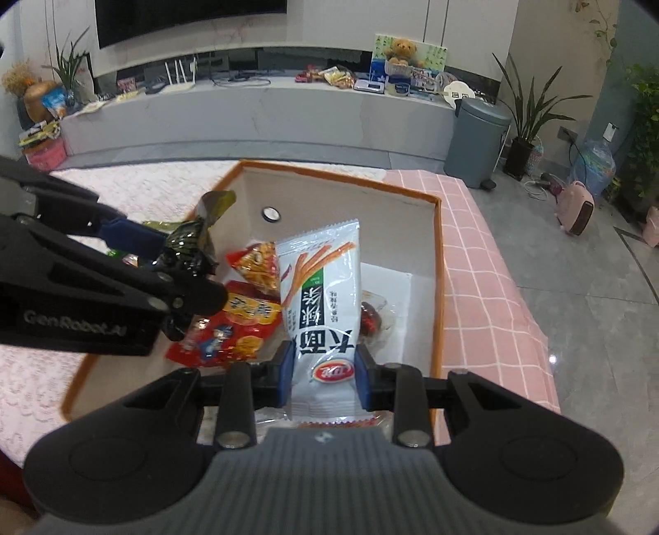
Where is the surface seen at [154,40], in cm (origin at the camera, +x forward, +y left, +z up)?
(116.3, 98.1, 136.1)

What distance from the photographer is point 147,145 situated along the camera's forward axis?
1.464 meters

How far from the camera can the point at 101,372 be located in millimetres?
159

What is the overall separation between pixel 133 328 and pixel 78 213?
3.53 inches

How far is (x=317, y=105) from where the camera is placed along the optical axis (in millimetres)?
1289

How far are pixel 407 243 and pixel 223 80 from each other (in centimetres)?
156.4

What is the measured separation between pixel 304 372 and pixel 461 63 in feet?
5.691

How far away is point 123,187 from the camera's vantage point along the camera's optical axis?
47.5 cm

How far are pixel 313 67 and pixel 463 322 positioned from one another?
1558 millimetres

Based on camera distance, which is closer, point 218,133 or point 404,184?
point 404,184

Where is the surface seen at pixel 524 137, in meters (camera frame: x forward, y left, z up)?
(1.290, -1.072, 0.758)

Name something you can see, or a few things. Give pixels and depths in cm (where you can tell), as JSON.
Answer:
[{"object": "big dark screen", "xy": [190, 16]}, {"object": "white packet", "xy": [319, 288], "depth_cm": 15.6}, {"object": "teddy bear", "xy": [401, 51], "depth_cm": 117.7}, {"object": "orange-rimmed box", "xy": [437, 263], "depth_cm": 23.8}, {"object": "long low shelf", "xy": [255, 107], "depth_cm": 131.1}]

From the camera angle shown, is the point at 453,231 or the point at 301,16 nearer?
the point at 453,231

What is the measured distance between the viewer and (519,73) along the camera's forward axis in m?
1.138

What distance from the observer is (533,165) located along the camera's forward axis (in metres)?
1.383

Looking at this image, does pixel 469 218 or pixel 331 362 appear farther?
pixel 469 218

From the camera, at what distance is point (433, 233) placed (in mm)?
276

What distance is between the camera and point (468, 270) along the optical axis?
377mm
